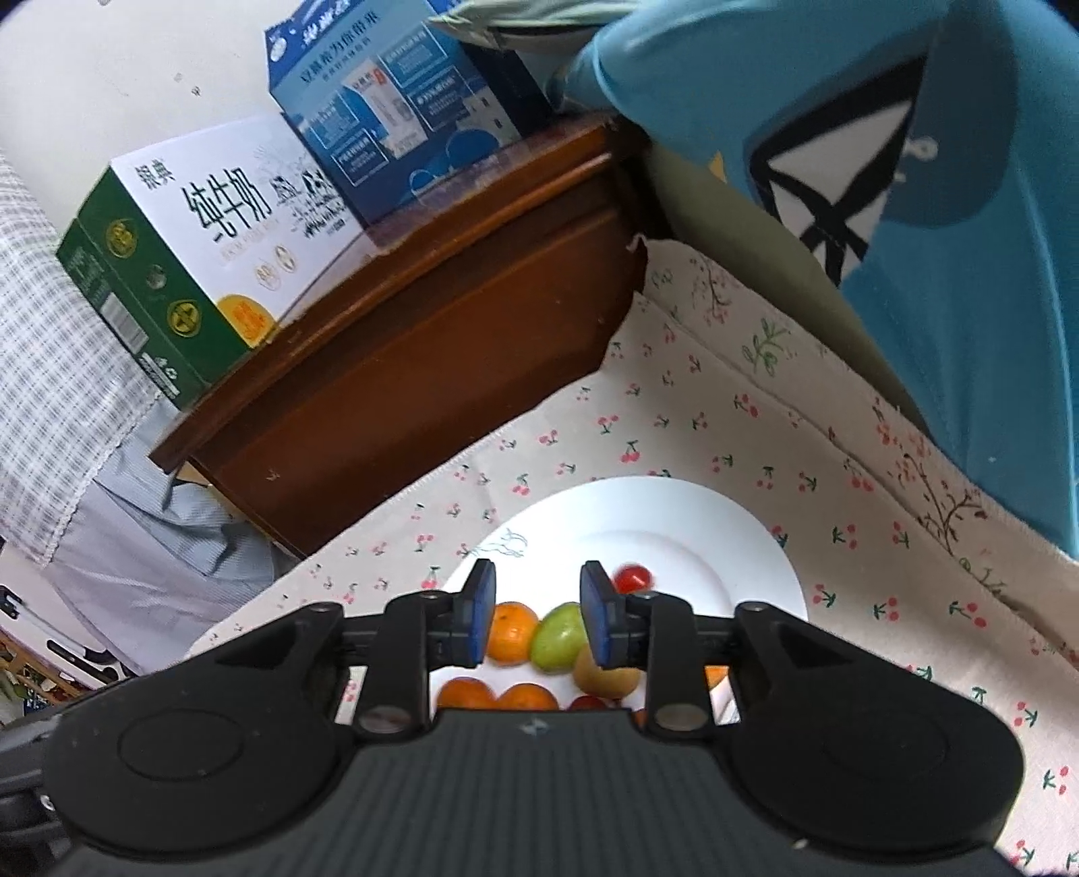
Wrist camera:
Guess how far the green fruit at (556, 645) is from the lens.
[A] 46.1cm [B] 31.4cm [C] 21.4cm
C

